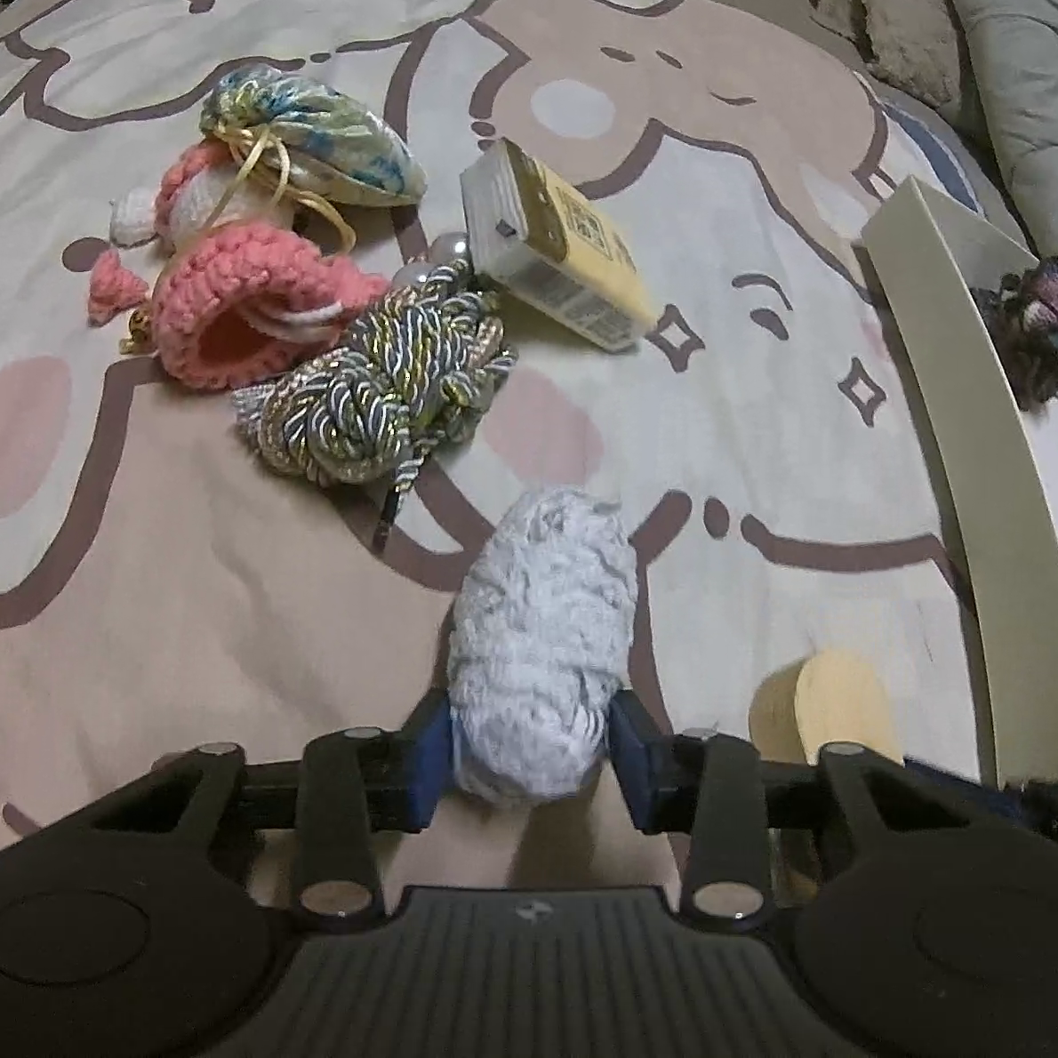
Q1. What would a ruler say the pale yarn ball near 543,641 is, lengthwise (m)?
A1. 0.07 meters

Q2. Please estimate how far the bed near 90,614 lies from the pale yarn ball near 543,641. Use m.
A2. 0.12 meters

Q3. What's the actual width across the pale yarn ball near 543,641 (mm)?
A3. 40 millimeters

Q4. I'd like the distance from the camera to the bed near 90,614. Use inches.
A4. 6 inches

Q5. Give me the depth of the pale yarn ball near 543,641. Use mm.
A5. 141 millimeters

